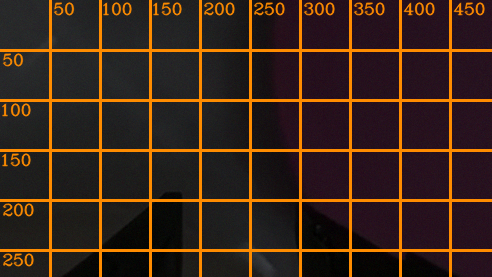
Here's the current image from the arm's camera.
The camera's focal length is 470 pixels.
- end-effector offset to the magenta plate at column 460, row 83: right by 10.9 centimeters, up by 0.2 centimeters, forward by 10.3 centimeters
